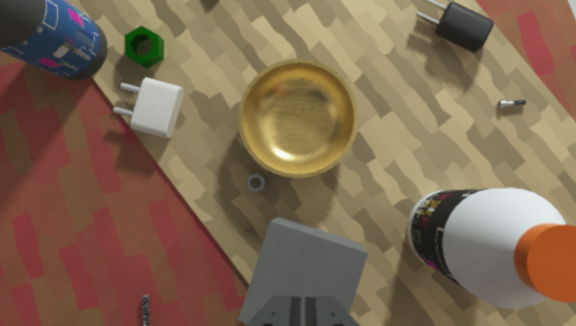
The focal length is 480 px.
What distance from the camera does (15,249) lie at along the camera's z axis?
0.380 metres

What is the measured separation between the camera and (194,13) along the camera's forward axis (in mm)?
380

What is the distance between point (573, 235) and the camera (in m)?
0.182

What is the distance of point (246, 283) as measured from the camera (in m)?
0.366

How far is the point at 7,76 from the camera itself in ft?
1.278

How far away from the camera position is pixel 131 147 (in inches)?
14.92

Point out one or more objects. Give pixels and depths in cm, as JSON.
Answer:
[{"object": "nut", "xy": [250, 185], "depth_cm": 36.1}, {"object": "charger", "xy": [460, 25], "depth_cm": 34.4}, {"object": "plug", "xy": [154, 107], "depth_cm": 36.0}, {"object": "bowl", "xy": [298, 117], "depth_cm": 36.5}, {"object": "bolt", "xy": [146, 319], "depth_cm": 36.4}, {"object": "bottle", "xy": [506, 247], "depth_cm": 20.5}]

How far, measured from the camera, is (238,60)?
37.5 centimetres

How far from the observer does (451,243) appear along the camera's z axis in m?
0.236
